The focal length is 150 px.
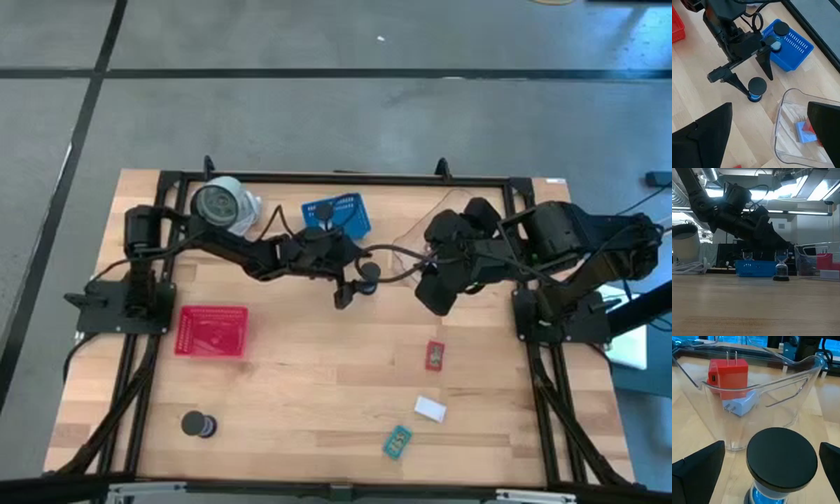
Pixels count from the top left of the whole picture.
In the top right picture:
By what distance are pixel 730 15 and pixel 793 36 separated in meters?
0.289

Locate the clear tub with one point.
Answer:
(790,138)

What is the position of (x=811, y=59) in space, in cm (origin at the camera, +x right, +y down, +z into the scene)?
(19.3, -8.6, 52.1)

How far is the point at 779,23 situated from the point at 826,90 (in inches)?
10.14

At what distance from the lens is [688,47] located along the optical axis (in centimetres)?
49.4

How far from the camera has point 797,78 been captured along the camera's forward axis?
19.48 inches

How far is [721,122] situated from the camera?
0.276 ft

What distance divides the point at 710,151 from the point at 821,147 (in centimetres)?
44.8

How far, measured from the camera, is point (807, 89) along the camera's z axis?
0.486 meters

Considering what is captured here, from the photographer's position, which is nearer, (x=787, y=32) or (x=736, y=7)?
(x=736, y=7)

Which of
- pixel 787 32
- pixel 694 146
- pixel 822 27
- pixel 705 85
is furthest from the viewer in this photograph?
pixel 822 27

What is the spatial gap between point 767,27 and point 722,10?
9.55 inches

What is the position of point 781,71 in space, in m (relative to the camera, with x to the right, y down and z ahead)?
(0.083, -0.040, 0.497)

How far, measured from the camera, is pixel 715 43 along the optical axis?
507 mm

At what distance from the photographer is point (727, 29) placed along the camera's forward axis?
1.043ft

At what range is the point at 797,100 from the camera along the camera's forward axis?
471mm

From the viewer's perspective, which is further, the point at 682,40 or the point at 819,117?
the point at 682,40

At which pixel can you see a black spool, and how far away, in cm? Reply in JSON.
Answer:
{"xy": [781, 28], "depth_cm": 42.5}

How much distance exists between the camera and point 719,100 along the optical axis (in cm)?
45.0
